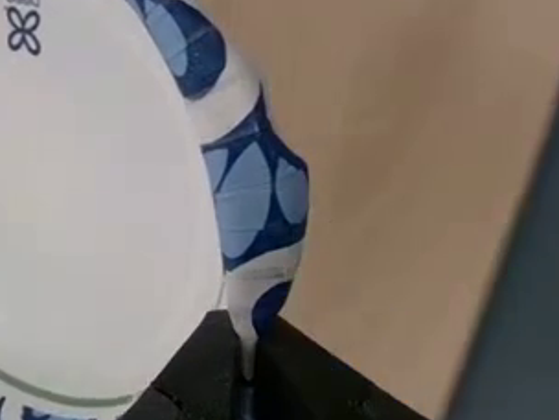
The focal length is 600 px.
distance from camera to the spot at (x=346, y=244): 26.5 centimeters
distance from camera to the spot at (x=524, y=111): 23.1 centimeters
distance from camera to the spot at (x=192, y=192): 12.8 centimeters
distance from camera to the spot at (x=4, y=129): 14.6 centimeters
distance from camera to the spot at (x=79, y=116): 13.6 centimeters
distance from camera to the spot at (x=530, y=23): 22.7 centimeters
